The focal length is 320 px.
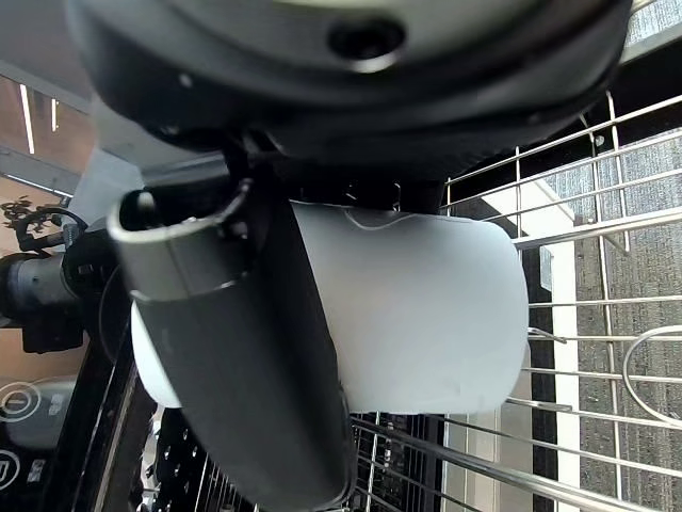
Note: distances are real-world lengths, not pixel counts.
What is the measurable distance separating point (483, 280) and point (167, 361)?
87 mm

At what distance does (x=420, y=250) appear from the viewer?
98 millimetres

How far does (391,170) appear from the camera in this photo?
0.075 m

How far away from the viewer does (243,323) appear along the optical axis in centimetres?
6.5

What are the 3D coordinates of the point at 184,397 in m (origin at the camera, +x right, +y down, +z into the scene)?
(-0.036, 0.030, 0.074)

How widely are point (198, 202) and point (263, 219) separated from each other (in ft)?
0.040

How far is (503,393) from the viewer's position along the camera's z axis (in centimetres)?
10.0

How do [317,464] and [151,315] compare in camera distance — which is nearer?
[151,315]

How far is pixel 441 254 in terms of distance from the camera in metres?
0.098

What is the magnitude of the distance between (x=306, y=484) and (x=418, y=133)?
9.5cm

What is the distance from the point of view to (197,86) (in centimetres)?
4.9

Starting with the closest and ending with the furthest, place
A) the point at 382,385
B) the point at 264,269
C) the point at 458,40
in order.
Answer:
the point at 458,40 → the point at 264,269 → the point at 382,385

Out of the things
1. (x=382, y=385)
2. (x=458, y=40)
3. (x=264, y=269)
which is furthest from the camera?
(x=382, y=385)

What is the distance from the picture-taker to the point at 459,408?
0.324 ft

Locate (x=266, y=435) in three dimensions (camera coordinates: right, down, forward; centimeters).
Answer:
(-1.8, 4.2, 8.1)

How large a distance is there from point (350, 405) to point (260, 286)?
0.053 m

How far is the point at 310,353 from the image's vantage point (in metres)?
0.079

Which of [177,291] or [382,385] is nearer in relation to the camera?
[177,291]

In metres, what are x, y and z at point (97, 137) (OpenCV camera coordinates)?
(-0.041, -0.022, 0.055)

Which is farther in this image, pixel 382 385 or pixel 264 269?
pixel 382 385

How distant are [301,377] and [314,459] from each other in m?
0.027

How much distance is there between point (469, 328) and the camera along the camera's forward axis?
9.7 centimetres

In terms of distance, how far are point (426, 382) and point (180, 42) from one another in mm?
97
